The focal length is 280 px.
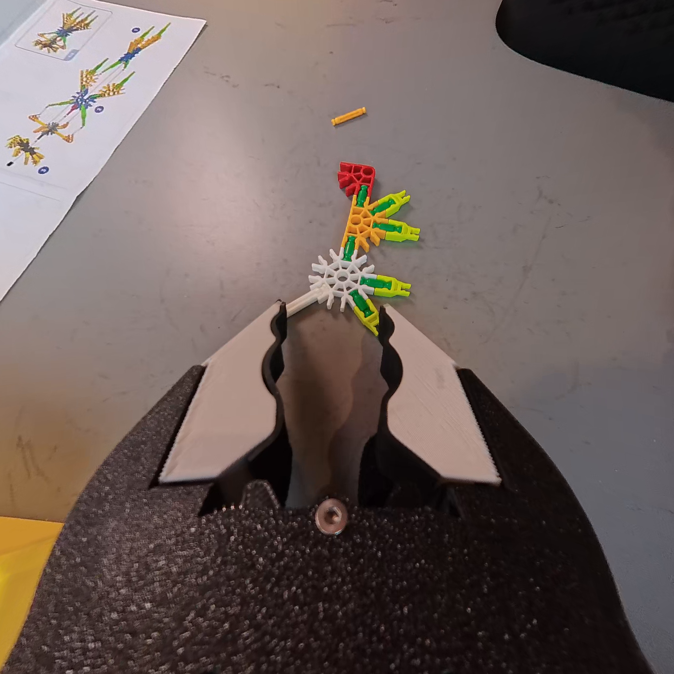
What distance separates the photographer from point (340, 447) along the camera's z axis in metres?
0.14

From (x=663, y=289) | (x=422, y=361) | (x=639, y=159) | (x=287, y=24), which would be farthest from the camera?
(x=287, y=24)

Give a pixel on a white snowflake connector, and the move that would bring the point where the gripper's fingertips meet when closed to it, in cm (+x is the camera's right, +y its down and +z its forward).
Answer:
[342, 278], offset (0.3, -1.9, 0.9)

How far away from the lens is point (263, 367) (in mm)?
93

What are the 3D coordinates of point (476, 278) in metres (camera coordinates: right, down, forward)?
(0.081, -0.034, 0.163)

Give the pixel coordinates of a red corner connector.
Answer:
[355, 175]

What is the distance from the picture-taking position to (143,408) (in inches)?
5.75

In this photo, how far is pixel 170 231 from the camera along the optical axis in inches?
6.98

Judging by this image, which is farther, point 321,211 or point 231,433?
point 321,211

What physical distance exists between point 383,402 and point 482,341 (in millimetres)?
97

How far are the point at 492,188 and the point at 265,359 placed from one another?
0.596 ft

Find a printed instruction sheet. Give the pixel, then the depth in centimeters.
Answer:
(72, 91), 21.5 centimeters

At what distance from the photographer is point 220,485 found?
6.1 centimetres

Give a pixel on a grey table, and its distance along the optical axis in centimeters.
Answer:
[182,255], 17.2 centimeters

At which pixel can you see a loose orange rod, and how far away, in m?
(348, 116), 0.198 m

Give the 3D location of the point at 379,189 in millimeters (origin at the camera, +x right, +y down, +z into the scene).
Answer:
(27, -96, 184)

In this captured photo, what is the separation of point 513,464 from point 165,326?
17.0 centimetres

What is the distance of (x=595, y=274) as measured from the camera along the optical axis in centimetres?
16.2

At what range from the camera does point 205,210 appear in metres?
0.18

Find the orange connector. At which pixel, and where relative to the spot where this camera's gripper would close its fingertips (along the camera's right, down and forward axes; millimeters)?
(364, 224), offset (17, -53, 16)

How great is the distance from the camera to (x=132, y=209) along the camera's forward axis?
183mm

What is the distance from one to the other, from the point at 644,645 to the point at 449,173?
24.7cm

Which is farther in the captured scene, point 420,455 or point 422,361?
point 422,361
